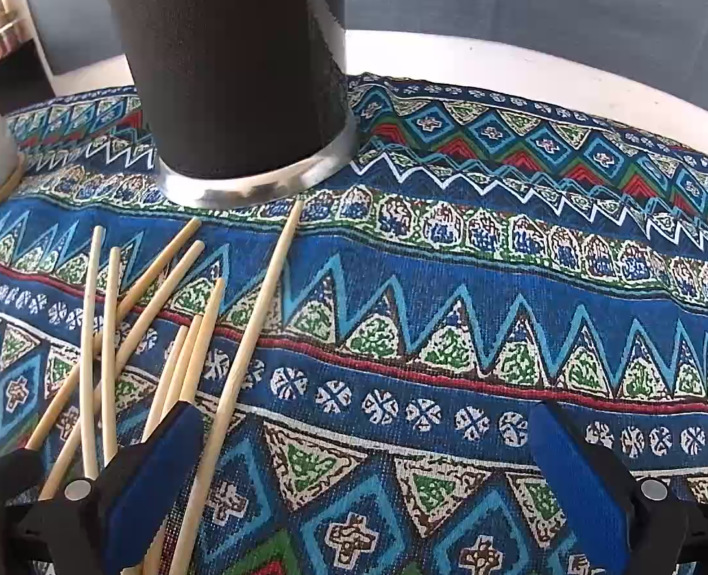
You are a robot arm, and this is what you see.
The distance from the camera to the spot at pixel x=381, y=48 exceeds that to the tumbler at x=224, y=26 by 0.201 m.
From the viewpoint of this photo, the chopsticks at x=173, y=369 is 0.125 m away.
From where the picture was taken, the spot at pixel x=666, y=209 is about 0.168 m away.
Between the spot at pixel x=408, y=476 and the spot at pixel x=331, y=294, the nearer to the camera turns out to be the spot at pixel x=408, y=476.
Comparing how far the spot at pixel x=189, y=70 and the spot at pixel x=610, y=496 are from the camera, the farther is the spot at pixel x=189, y=70.
The depth of the spot at pixel x=57, y=303 is 0.145 m.
The spot at pixel x=666, y=209 and the tumbler at x=224, y=26 sit about 0.230 m from each other.
